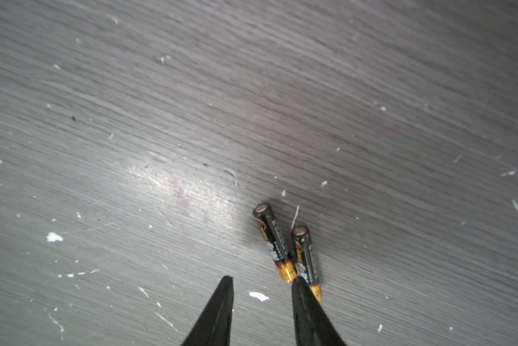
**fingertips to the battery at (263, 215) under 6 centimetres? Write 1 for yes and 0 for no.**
1

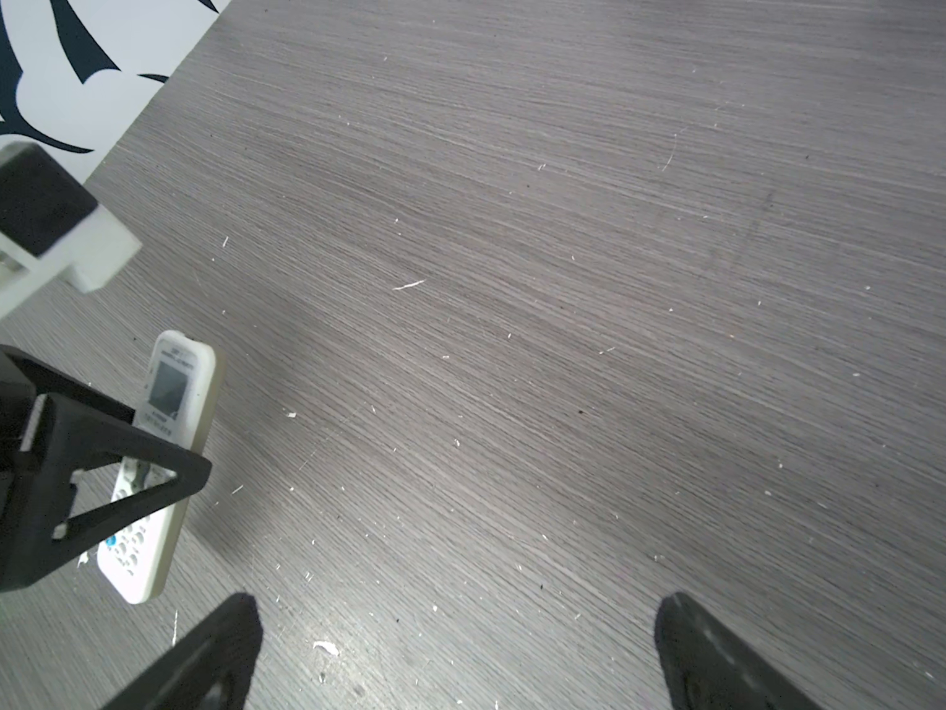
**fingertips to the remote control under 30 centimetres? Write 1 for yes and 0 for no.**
1

